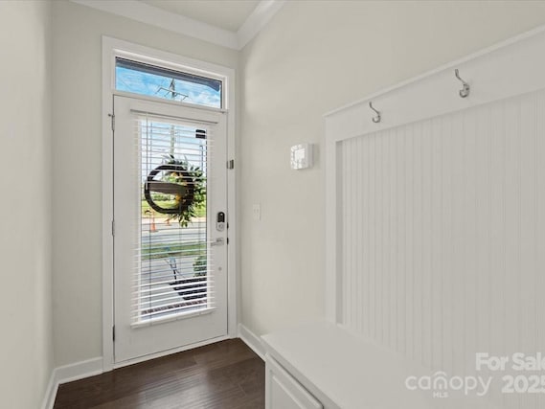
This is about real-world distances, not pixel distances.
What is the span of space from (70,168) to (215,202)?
1.10 m

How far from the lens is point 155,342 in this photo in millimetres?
2383

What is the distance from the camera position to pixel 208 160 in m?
2.57

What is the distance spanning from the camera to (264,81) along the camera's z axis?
237 cm

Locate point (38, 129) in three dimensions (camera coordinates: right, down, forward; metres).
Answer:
(-1.26, -0.40, 1.59)

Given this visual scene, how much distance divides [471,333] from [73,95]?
2636 millimetres

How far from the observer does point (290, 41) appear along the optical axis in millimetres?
2045

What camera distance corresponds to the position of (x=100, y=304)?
2.19 metres

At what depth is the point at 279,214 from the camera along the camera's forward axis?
2177 mm

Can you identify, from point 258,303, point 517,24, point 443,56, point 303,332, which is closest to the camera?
point 517,24

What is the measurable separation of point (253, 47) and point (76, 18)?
1.31 m

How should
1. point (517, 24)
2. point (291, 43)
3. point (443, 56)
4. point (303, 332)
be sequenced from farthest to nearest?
point (291, 43), point (303, 332), point (443, 56), point (517, 24)

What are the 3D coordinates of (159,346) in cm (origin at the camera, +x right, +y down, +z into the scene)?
(-92, 115, 240)

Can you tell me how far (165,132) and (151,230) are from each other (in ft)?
2.59

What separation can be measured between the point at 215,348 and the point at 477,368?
2015 mm

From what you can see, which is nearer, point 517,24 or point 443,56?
point 517,24

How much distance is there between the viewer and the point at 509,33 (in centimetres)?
96

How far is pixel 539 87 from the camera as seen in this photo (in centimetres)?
86

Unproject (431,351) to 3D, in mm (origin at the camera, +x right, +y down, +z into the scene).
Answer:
(618, 570, 1168)

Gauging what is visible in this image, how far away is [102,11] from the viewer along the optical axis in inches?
86.1

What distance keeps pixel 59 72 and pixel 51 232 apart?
1.10 metres

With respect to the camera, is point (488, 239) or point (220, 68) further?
point (220, 68)

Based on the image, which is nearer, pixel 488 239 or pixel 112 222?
pixel 488 239
